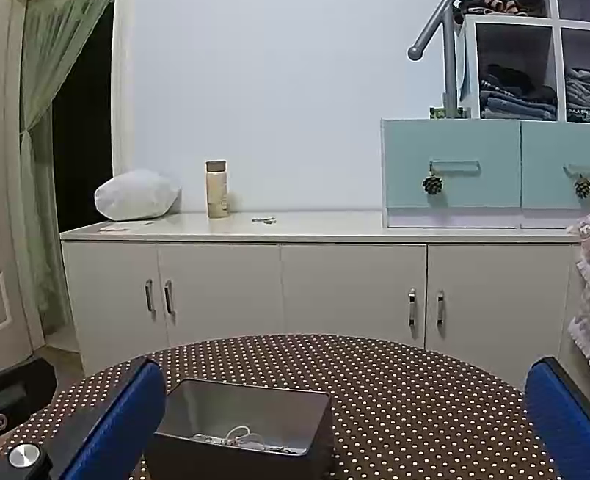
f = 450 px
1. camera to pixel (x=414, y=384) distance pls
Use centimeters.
around 50 centimeters
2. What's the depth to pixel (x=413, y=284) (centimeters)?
around 110 centimeters
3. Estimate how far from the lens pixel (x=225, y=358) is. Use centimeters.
around 60 centimeters
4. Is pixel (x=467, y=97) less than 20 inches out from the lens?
no
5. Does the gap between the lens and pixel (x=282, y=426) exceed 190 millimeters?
yes
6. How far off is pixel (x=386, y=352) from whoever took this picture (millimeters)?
around 586 millimeters
